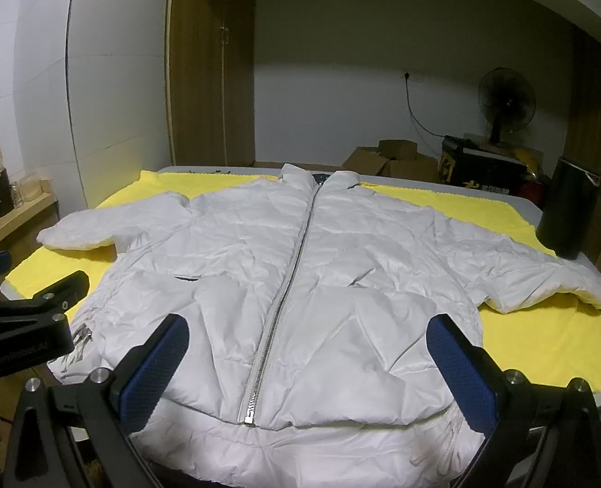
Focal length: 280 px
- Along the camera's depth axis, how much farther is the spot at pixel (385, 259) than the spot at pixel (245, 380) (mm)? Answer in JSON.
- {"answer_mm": 156}
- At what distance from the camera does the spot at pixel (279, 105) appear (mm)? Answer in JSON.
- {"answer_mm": 1967}
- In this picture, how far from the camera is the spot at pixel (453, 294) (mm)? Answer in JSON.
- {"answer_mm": 314}
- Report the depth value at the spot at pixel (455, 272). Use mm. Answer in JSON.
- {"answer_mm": 381}
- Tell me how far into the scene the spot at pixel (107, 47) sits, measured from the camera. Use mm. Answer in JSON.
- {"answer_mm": 558}
